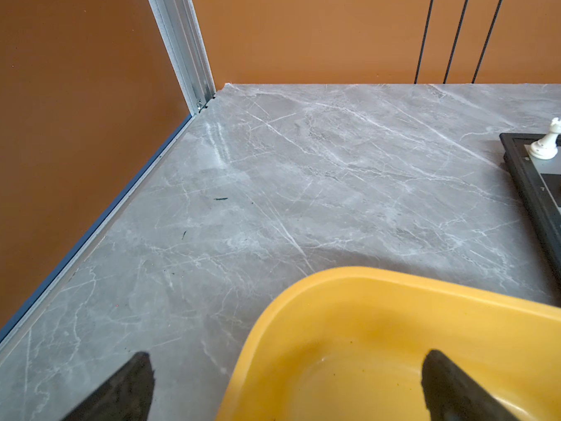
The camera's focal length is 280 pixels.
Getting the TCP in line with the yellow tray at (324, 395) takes 0.8 inches right and 2.5 inches down.
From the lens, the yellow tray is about 5.9 inches away.
